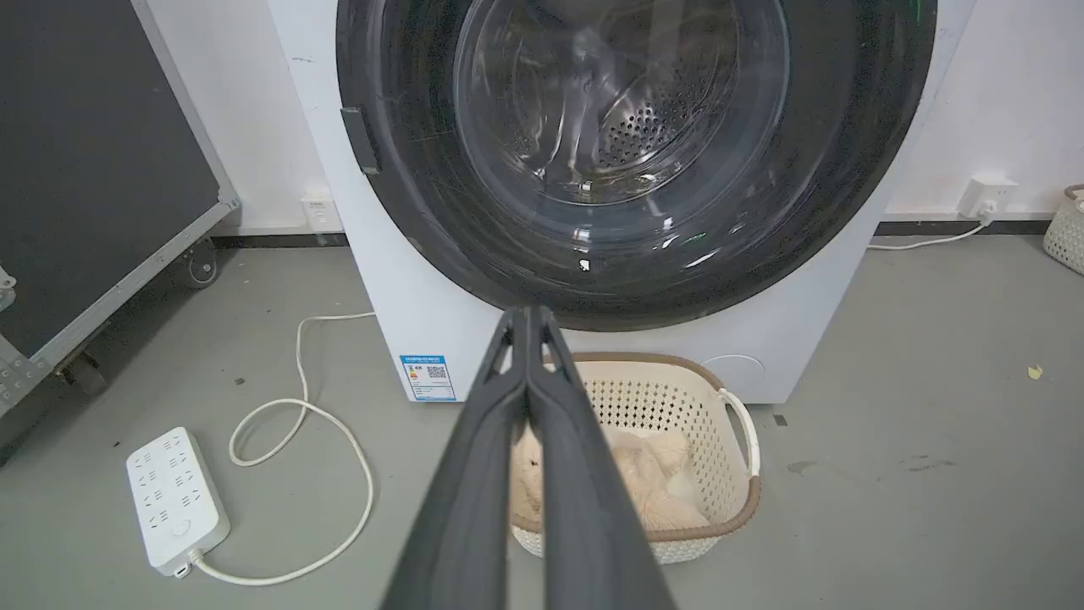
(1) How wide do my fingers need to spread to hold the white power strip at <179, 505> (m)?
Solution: 0.108 meters
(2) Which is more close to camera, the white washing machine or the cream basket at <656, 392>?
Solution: the white washing machine
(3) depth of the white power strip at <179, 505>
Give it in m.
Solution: 0.582 meters
